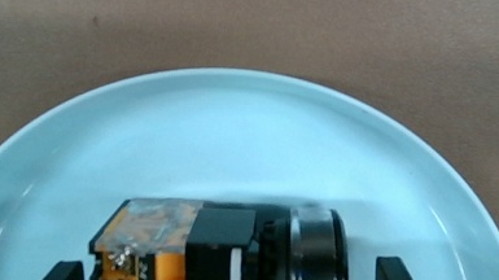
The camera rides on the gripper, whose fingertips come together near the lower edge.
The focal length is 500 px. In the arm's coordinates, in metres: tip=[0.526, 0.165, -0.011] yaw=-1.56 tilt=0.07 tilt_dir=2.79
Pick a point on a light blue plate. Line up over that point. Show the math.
Light blue plate: pixel (235, 127)
Where the gripper would land: (233, 269)
Error right in the image ≈ 0.003 m
Error up in the image ≈ 0.049 m
Image right, in the arm's axes = (cos(yaw), sin(yaw)) = (cos(-1.56), sin(-1.56)) = (0.011, -1.000)
Image up, in the arm's axes = (-sin(yaw), cos(yaw)) = (1.000, 0.011)
Move = error right × image right + error up × image up = 0.003 × (0.011, -1.000) + 0.049 × (1.000, 0.011) = (0.049, -0.002) m
Target = tip + move = (0.526, 0.165) + (0.049, -0.002) = (0.575, 0.163) m
Length of the move = √(0.049² + (-0.002)²) = 0.049 m
Lined up before moving (within 0.02 m)? 0.049 ≥ 0.02, so no
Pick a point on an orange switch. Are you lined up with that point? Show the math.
Orange switch: pixel (215, 279)
Where the gripper would land: (233, 269)
Error right in the image ≈ -0.001 m
Error up in the image ≈ 0.018 m
Image right, in the arm's axes = (cos(yaw), sin(yaw)) = (cos(-1.56), sin(-1.56)) = (0.011, -1.000)
Image up, in the arm's axes = (-sin(yaw), cos(yaw)) = (1.000, 0.011)
Move = error right × image right + error up × image up = -0.001 × (0.011, -1.000) + 0.018 × (1.000, 0.011) = (0.018, 0.001) m
Target = tip + move = (0.526, 0.165) + (0.018, 0.001) = (0.544, 0.166) m
Length of the move = √(0.018² + 0.001²) = 0.018 m
Lined up (within 0.02 m)? 0.018 < 0.02, so yes
